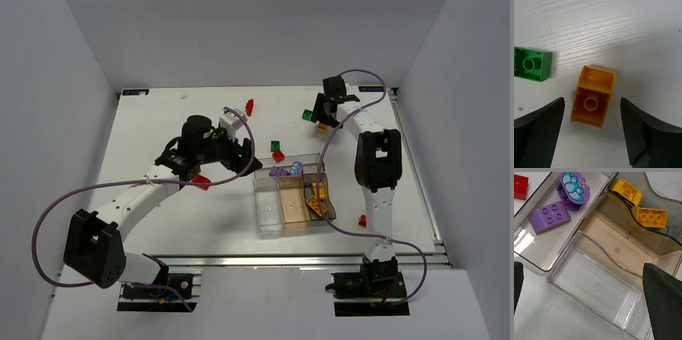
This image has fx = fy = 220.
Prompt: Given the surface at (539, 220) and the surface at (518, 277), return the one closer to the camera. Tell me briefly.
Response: I'd say the surface at (518, 277).

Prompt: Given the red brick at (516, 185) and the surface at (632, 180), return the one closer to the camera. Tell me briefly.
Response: I'd say the red brick at (516, 185).

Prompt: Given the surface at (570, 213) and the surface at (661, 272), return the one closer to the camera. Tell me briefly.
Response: I'd say the surface at (661, 272).

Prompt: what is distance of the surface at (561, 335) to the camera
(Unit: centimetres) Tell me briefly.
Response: 32.7 cm from the camera.

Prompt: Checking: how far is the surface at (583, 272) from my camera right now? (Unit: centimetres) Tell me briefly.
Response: Depth: 35.7 cm.

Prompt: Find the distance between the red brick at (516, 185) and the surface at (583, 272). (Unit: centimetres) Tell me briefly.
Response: Looks like 17.0 cm.

